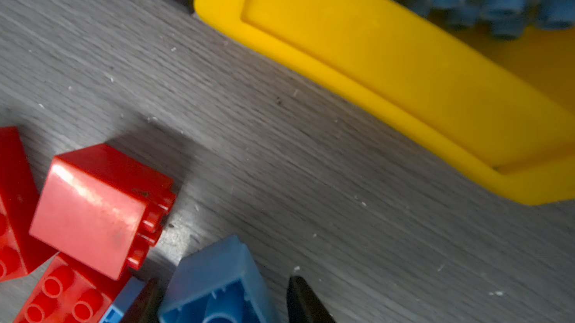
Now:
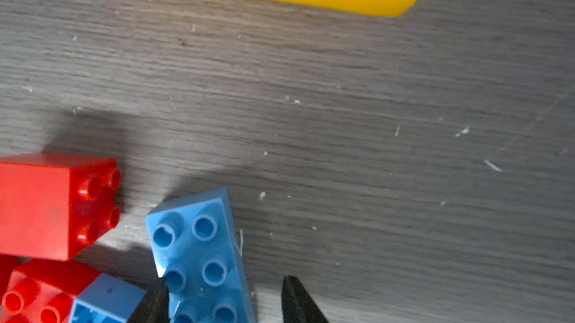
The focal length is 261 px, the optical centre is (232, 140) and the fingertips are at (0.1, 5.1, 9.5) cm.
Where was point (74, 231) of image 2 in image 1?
[129, 255]
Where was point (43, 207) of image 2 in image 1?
[108, 226]
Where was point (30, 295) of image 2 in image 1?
[67, 283]
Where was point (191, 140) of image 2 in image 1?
[252, 195]
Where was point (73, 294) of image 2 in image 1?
[105, 294]
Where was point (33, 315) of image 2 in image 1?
[65, 299]
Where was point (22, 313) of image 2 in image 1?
[57, 298]
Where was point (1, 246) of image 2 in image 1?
[59, 245]
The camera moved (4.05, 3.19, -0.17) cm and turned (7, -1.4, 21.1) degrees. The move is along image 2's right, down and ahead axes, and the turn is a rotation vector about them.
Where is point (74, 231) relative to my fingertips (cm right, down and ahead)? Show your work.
In image 1: (129, 255)
Lens distortion: small
Without the rotation = (129, 255) rotated by (-7, 1.4, -21.1) degrees = (186, 325)
Disparity in x = 186 − 74 = 112 px
Pixels from centre = 186 − 232 = -46 px
Depth = (focal length × move right − pixels from centre × move ahead) / disparity = (261 × 4.05 − (-46) × (-0.17)) / 112 = (1057.05 − 7.82) / 112 = 1049.23 / 112 = 9.4 cm
Right of the camera ≈ -5.7 cm
Down from the camera ≈ 3.1 cm
Offset = (right, down, depth) − fingertips = (-5.7, 3.1, 9.4) − (0.1, 5.1, 9.5) = (-5.8, -2.0, -0.1) cm
Between the fingers? no
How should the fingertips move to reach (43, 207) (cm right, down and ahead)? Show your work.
In image 1: (108, 226)
Lens distortion: small
Without the rotation = (108, 226) rotated by (-7, 1.4, -21.1) degrees = (155, 302)
Disparity in x = 155 − 43 = 112 px
Pixels from centre = 155 − 232 = -77 px
Depth = (focal length × move right − pixels from centre × move ahead) / disparity = (261 × 4.05 − (-77) × (-0.17)) / 112 = (1057.05 − 13.09) / 112 = 1043.96 / 112 = 9.3 cm
Right of the camera ≈ -6.7 cm
Down from the camera ≈ 2.2 cm
Offset = (right, down, depth) − fingertips = (-6.7, 2.2, 9.3) − (0.1, 5.1, 9.5) = (-6.8, -2.9, -0.2) cm
Between the fingers? no
